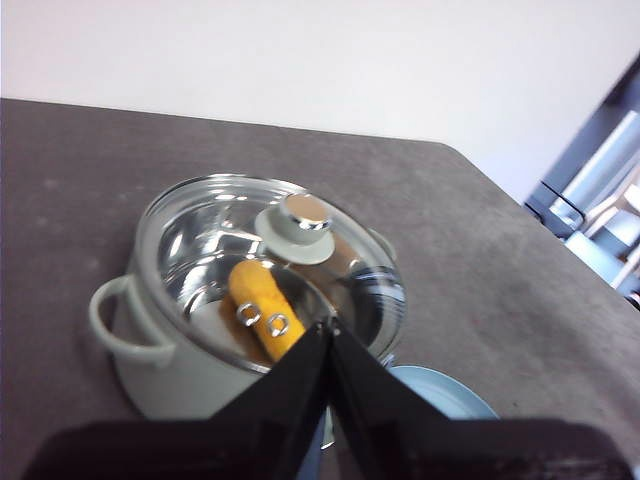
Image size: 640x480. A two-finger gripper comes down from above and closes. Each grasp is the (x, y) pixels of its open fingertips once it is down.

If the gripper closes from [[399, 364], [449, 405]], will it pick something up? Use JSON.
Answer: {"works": false, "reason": "finger_hits_object"}

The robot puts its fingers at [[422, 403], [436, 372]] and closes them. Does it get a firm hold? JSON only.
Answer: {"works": true}

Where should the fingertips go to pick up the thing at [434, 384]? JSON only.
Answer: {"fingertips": [[418, 406], [432, 365]]}

